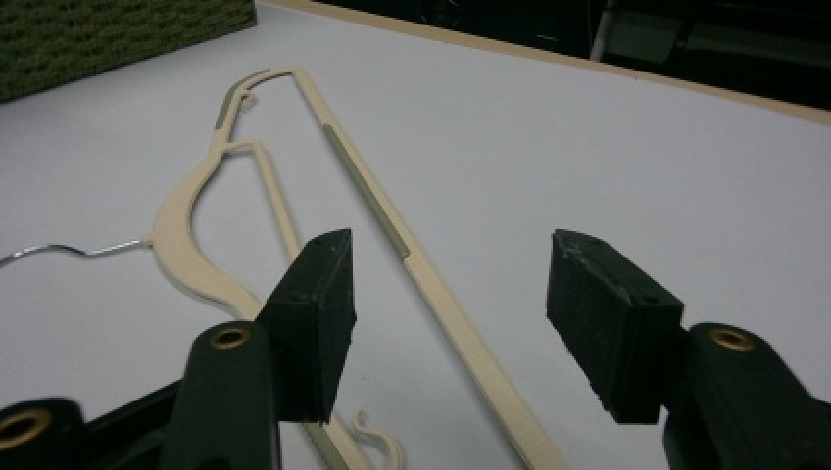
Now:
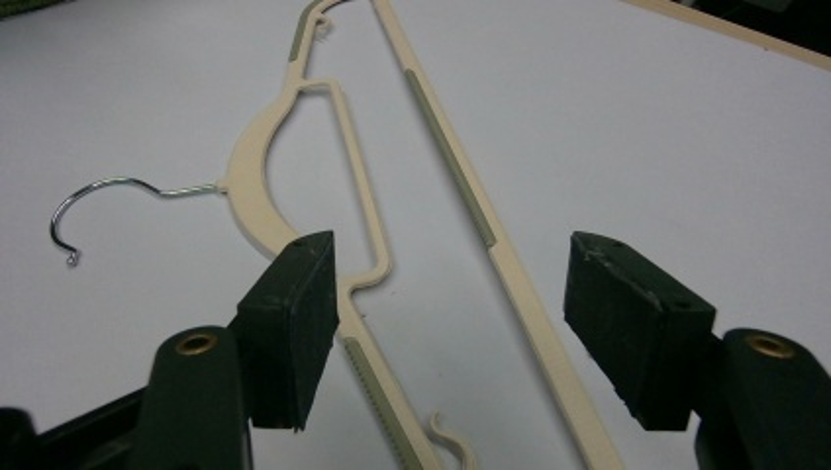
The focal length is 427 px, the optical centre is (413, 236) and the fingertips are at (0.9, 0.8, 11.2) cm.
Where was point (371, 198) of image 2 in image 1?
[294, 235]
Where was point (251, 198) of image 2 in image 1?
[178, 248]
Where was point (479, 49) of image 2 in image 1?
[391, 104]
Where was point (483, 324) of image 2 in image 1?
[404, 325]
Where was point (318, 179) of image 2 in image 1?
[243, 225]
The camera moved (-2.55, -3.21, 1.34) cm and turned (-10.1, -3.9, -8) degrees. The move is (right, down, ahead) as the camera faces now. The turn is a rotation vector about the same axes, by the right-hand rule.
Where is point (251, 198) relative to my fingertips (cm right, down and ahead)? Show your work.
Same point in image 1: (178, 248)
Lens distortion: small
Corrected for the turn = (178, 248) rotated by (10.1, 3.9, 8) degrees = (217, 143)
Parallax in y = 143 − 198 = -55 px
Pixels from centre = 143 − 236 = -93 px
Depth = (focal length × move down − pixels from centre × move ahead) ÷ parallax = (427 × (-3.21) − (-93) × 1.34) ÷ (-55) = (-1370.67 − (-124.62)) ÷ (-55) = -1246.05 ÷ (-55) = 22.7 cm
Right of the camera = (x − centre x) × depth ÷ focal length = (251 − 413) × 22.7 ÷ 427 = -8.6 cm
Down from the camera = (y − centre y) × depth ÷ focal length = (198 − 236) × 22.7 ÷ 427 = -2.0 cm
Offset = (right, down, depth) − fingertips = (-8.6, -2.0, 22.7) − (0.9, 0.8, 11.2) = (-9.5, -2.8, 11.5) cm
Would the fingertips close on that exact spot? no
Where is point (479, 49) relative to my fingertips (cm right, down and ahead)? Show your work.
Same point in image 1: (391, 104)
Lens distortion: small
Corrected for the turn = (391, 104) rotated by (10.1, 3.9, 8) degrees = (445, 16)
Parallax in x = 445 − 479 = -34 px
Pixels from centre = 445 − 413 = 32 px
Depth = (focal length × move right − pixels from centre × move ahead) ÷ parallax = (427 × (-2.55) − 32 × 1.34) ÷ (-34) = (-1088.85 − 42.88) ÷ (-34) = -1131.73 ÷ (-34) = 33.3 cm
Right of the camera = (x − centre x) × depth ÷ focal length = (479 − 413) × 33.3 ÷ 427 = 5.1 cm
Down from the camera = (y − centre y) × depth ÷ focal length = (49 − 236) × 33.3 ÷ 427 = -14.6 cm
Offset = (right, down, depth) − fingertips = (5.1, -14.6, 33.3) − (0.9, 0.8, 11.2) = (4.2, -15.4, 22.1) cm
Would the fingertips close on that exact spot? no
